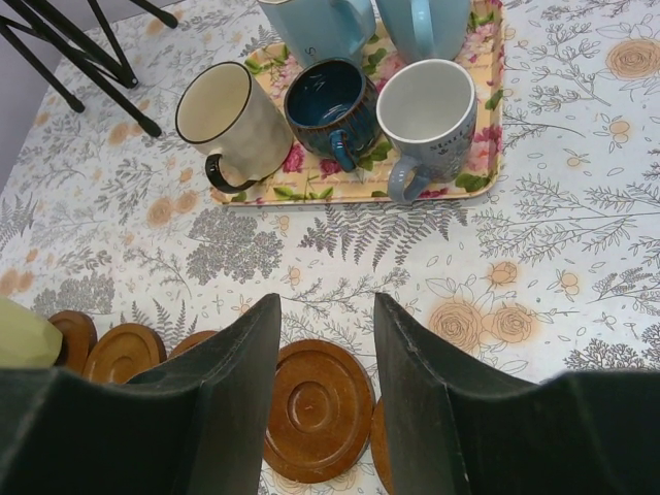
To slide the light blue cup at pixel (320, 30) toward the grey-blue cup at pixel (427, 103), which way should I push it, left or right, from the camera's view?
right
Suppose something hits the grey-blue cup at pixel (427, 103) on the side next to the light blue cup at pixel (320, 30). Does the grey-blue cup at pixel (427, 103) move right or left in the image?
right
